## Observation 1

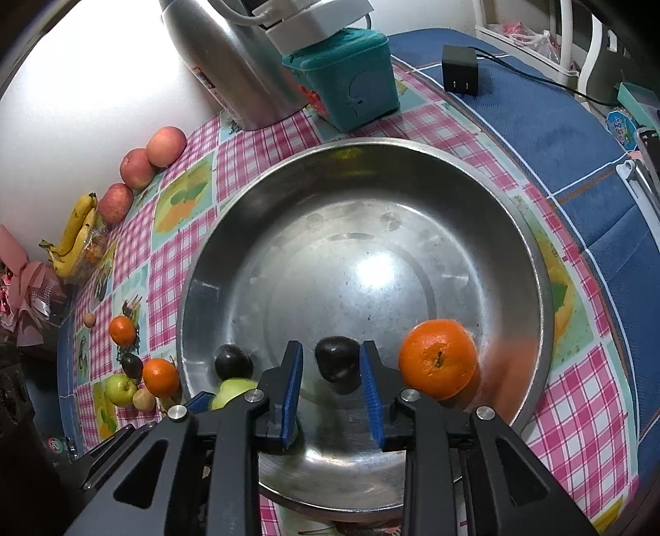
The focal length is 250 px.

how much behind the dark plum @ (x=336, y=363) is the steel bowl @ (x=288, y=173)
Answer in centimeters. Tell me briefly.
Roughly 4 cm farther from the camera.
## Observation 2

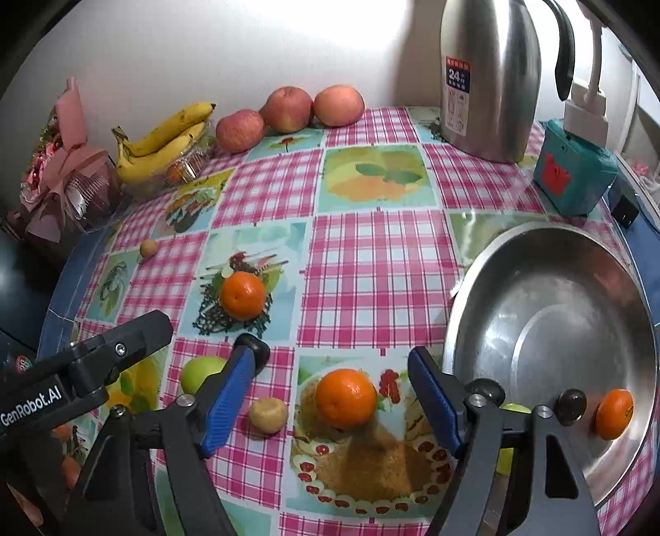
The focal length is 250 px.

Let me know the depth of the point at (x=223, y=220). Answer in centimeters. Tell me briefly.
26 cm or so.
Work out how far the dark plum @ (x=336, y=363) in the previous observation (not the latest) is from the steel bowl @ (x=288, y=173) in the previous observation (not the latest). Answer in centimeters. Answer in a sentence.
That's roughly 14 cm.
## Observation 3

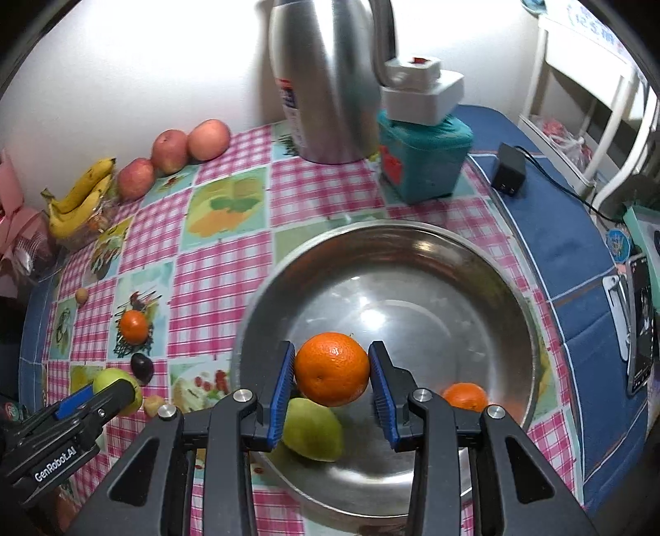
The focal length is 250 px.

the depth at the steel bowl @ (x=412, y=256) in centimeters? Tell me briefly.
Roughly 21 cm from the viewpoint.
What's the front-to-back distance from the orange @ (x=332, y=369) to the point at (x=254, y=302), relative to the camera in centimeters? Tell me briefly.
Looks like 9 cm.
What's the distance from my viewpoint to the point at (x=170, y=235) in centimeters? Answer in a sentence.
Its depth is about 28 cm.
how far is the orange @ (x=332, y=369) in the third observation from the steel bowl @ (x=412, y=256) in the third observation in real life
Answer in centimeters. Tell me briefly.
14 cm or so.
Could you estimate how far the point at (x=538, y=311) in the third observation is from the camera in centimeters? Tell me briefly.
Somewhere near 18 cm.
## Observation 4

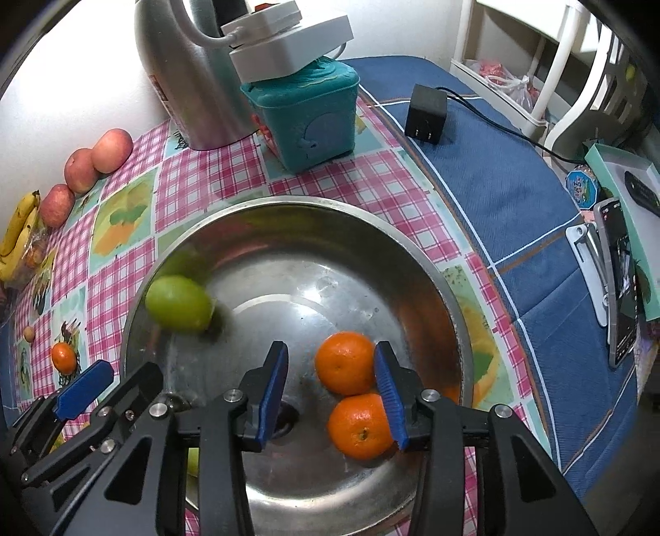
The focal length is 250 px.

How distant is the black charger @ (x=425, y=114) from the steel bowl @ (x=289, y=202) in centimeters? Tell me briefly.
Roughly 16 cm.
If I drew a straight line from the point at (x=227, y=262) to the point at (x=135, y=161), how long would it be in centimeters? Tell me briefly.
About 28 cm.
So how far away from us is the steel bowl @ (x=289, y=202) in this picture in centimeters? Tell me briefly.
16 cm, roughly.
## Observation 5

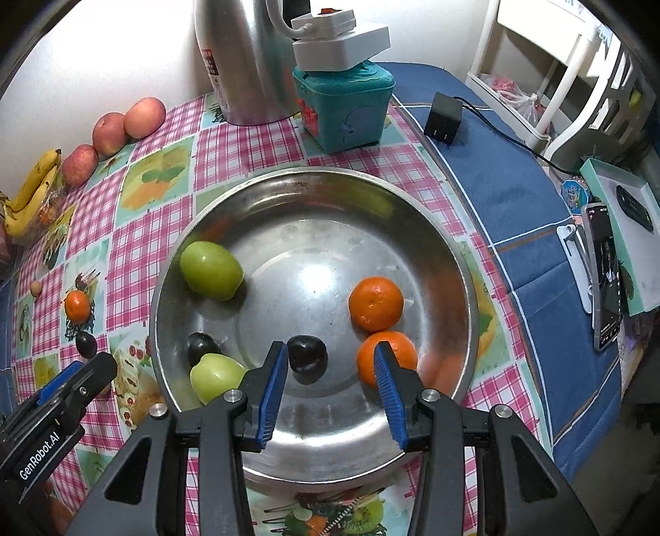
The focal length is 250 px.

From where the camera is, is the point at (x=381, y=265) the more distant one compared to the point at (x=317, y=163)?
no
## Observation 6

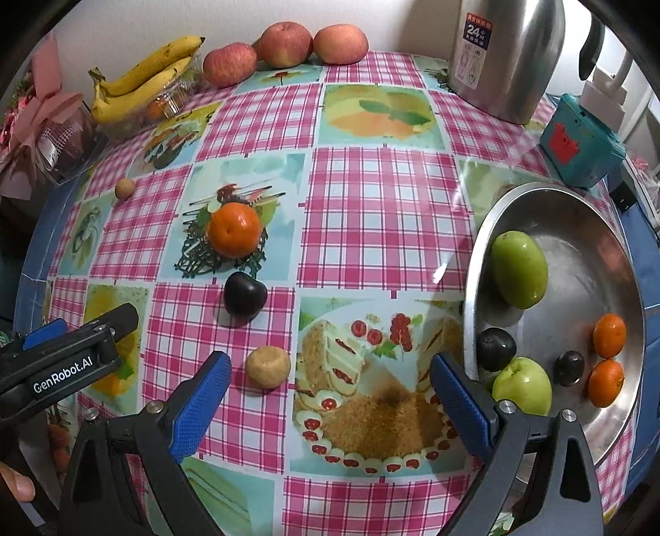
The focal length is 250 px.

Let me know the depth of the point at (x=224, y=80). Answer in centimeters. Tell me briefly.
Approximately 24 cm.
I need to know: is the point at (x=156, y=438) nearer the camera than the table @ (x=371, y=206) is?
yes
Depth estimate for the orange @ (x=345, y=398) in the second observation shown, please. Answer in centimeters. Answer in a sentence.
It's about 13 cm away.
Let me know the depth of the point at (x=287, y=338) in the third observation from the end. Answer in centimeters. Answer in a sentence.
I'd say 17 cm.
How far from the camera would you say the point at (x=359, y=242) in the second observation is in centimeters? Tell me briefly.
Somewhere near 21 cm.
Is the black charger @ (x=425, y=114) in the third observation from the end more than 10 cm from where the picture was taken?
yes
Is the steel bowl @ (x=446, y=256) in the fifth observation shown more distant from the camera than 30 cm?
no
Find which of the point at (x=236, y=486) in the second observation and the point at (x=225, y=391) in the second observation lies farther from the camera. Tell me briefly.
the point at (x=236, y=486) in the second observation
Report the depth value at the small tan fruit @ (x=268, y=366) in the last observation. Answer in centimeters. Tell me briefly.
13 cm or so.
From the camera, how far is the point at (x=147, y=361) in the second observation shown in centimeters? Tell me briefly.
About 20 cm from the camera.
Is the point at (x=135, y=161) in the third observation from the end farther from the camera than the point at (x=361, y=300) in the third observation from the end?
yes
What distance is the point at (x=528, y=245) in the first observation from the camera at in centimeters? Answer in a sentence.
It's roughly 10 cm from the lens.
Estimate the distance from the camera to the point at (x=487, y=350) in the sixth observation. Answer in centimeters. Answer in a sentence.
Its depth is about 12 cm.
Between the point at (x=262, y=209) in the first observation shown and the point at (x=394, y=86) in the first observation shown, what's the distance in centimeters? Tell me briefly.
Estimated: 17 cm.
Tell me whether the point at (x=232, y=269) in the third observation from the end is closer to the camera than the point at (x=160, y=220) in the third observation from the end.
yes
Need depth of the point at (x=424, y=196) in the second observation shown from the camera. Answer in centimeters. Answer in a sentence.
That's 22 cm.
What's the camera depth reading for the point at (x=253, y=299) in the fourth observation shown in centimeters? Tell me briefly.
About 18 cm.
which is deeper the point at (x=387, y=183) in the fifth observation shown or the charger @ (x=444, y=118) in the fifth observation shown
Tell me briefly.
The charger @ (x=444, y=118) in the fifth observation shown.
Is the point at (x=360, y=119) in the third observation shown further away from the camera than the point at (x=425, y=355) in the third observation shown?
yes
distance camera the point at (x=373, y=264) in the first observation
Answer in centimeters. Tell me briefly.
Estimated at 16 cm.
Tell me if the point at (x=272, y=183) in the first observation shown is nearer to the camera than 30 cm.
yes
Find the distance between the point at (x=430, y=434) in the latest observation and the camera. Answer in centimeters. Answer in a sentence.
The point at (x=430, y=434) in the latest observation sits about 13 cm away.
